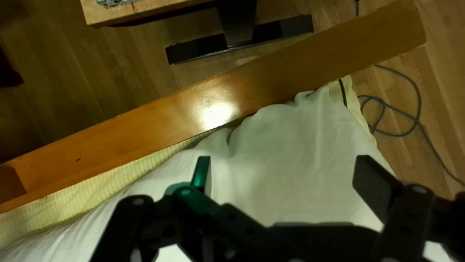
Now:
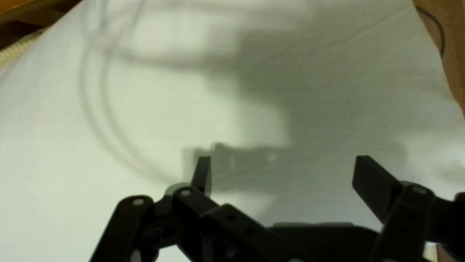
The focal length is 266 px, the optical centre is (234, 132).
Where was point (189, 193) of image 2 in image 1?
on the gripper
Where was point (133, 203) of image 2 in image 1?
on the gripper
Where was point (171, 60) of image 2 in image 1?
hidden
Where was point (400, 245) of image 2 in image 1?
on the gripper
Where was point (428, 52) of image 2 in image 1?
hidden
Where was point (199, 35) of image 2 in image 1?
hidden
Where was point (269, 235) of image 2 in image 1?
on the gripper
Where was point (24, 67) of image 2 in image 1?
hidden
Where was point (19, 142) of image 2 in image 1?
out of view
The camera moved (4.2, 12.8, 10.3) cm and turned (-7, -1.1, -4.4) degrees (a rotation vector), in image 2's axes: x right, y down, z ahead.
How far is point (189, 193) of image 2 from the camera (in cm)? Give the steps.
Match in image 1: it moves with the camera, so can't triangulate
Estimated depth: about 11.4 cm
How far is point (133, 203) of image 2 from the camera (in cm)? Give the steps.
Match in image 1: it moves with the camera, so can't triangulate
Estimated depth: about 10.5 cm
